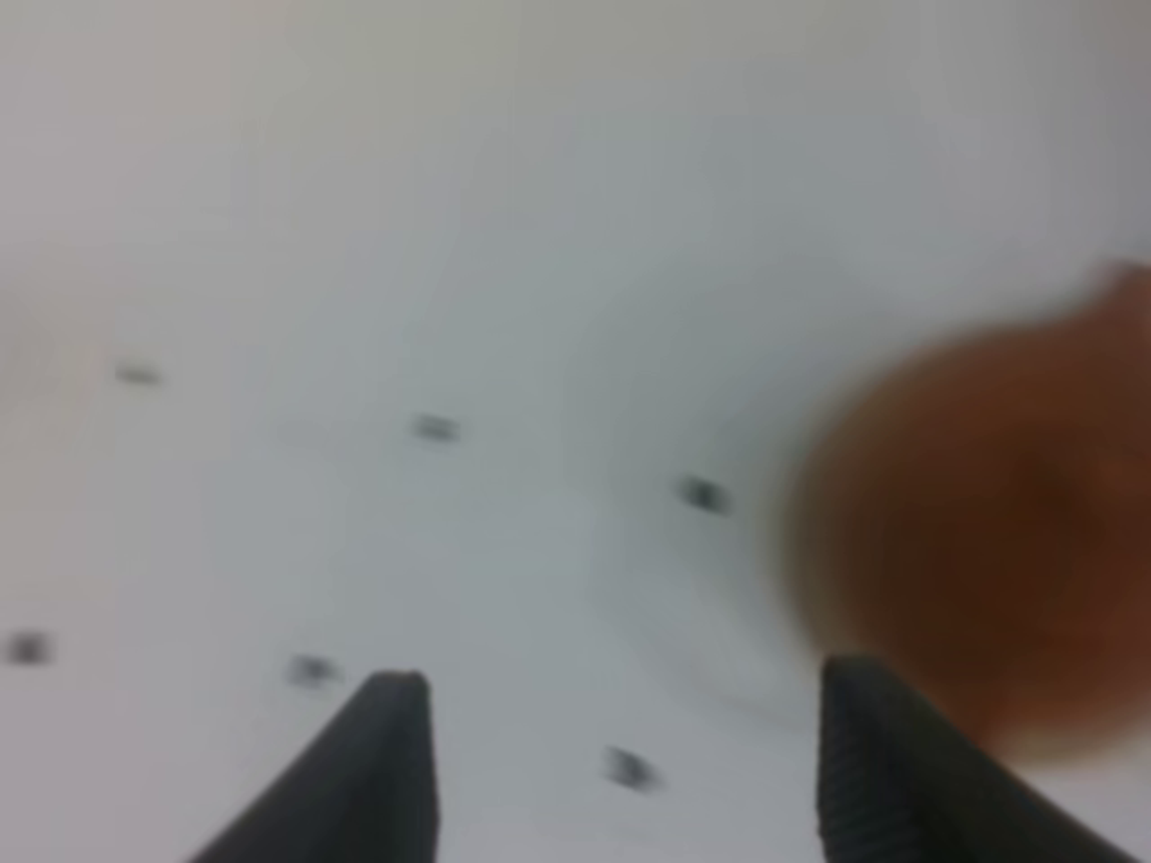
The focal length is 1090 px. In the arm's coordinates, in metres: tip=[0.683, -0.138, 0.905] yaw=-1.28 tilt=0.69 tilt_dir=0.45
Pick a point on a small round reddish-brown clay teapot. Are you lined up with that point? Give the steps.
Small round reddish-brown clay teapot: at (973, 529)
Spot straight below the gripper: (651, 730)
Offset right in the image ≈ 0.081 m
Offset up in the image ≈ 0.048 m
Image right, in the arm's axes = (cos(yaw), sin(yaw)) = (cos(-1.28), sin(-1.28)) = (0.287, -0.958)
Image up, in the arm's axes = (-sin(yaw), cos(yaw)) = (0.958, 0.287)
Move = offset right × image right + offset up × image up = 0.081 × (0.287, -0.958) + 0.048 × (0.958, 0.287) = (0.069, -0.064) m
Goal = tip + move = (0.683, -0.138) + (0.069, -0.064) = (0.752, -0.202) m
Distance to move = √(0.069² + (-0.064)²) = 0.094 m
Lined up (within 0.02 m)? 0.094 ≥ 0.02, so no
